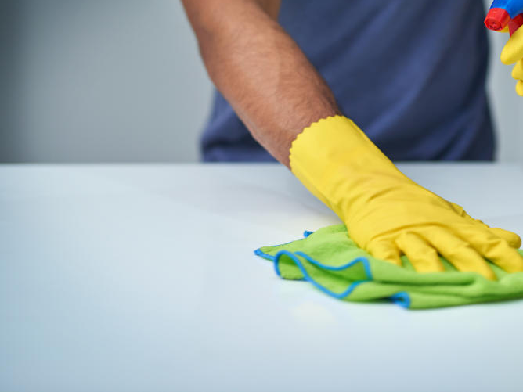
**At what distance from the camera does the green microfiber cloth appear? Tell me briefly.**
Roughly 947 mm.

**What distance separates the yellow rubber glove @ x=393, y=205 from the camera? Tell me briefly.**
The camera is 1062 mm from the yellow rubber glove @ x=393, y=205.

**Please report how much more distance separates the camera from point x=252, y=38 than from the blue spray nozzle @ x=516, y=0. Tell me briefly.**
222 mm.

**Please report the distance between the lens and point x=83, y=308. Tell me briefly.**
Its depth is about 940 mm.

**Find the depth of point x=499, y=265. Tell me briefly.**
Somewhere near 993 mm.

